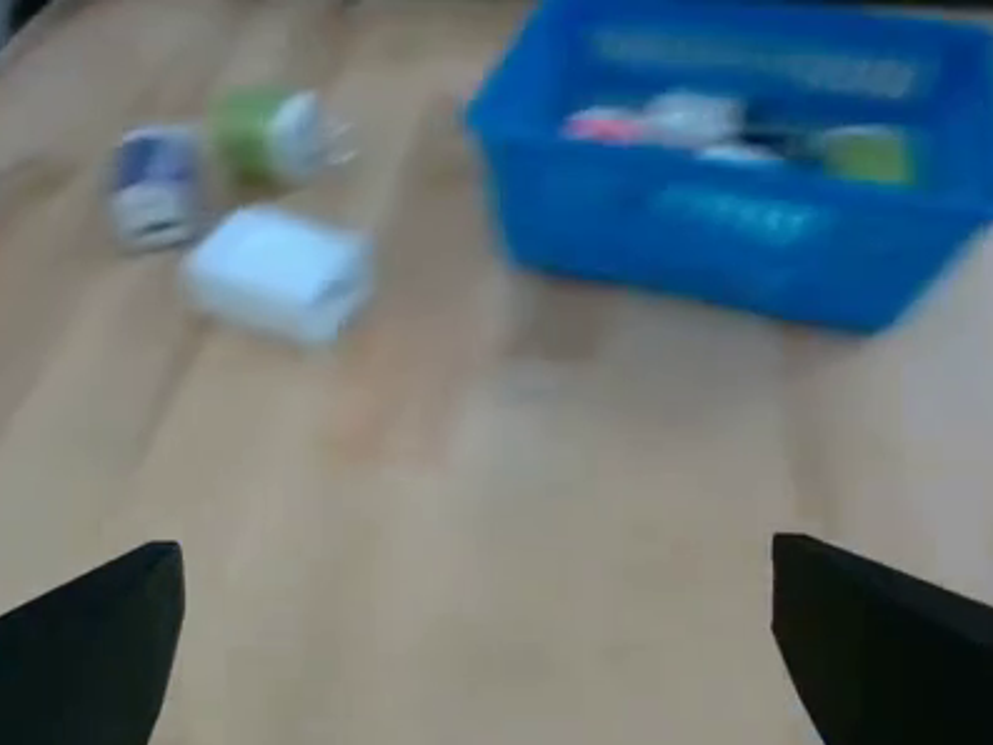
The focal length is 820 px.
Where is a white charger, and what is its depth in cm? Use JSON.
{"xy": [281, 271], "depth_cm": 25.6}
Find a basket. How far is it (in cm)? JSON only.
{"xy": [799, 246], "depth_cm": 23.7}
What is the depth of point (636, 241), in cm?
25.8
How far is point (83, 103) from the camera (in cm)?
37.9
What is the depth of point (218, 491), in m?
0.229
